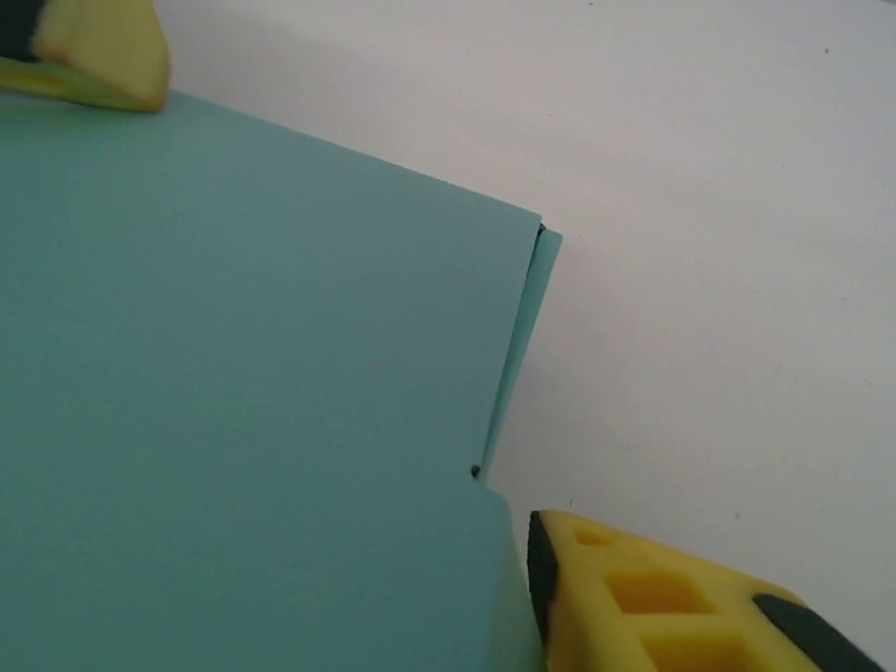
The TCP must translate sideways to align with the paper box at (240,394), by 4.0 cm left.
To line the gripper up with the paper box at (240,394) in its own frame, it must move 1.9 cm up.
From where the picture was taken, the paper box at (240,394) is about 10.0 cm away.
